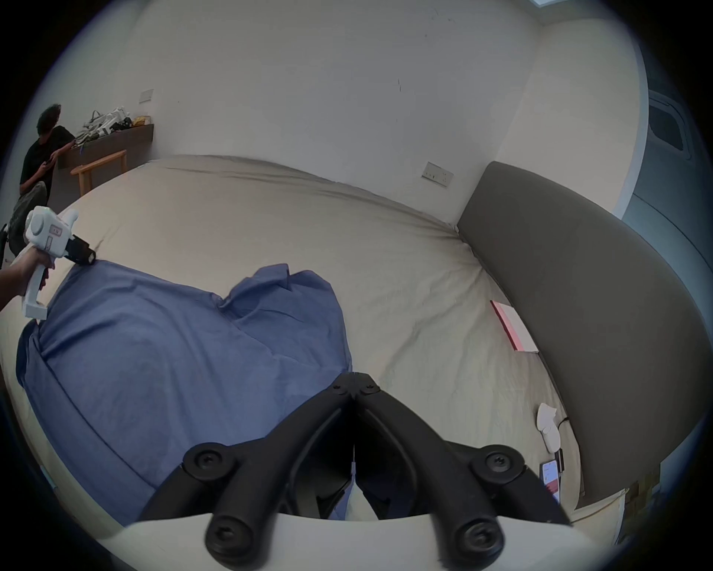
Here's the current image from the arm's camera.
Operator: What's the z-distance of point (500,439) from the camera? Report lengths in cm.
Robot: I'd say 26cm.
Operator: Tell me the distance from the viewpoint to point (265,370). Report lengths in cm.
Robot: It's about 25cm away.
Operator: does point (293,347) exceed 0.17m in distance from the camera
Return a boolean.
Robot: true
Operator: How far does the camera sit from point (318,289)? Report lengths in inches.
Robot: Estimated at 15in.
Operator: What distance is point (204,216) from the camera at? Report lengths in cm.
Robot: 48cm from the camera.
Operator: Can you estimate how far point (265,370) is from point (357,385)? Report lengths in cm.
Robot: 21cm
